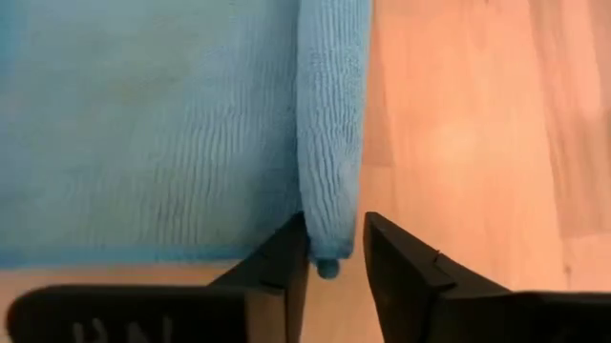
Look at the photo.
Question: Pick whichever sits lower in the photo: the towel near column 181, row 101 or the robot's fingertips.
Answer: The robot's fingertips.

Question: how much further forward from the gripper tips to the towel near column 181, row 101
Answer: ~10 millimeters.

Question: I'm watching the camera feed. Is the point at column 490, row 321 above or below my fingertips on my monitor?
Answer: Below.

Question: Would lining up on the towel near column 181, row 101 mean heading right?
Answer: No.

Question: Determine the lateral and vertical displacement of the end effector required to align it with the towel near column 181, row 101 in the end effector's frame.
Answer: 53 millimeters to the left, then 43 millimeters up.

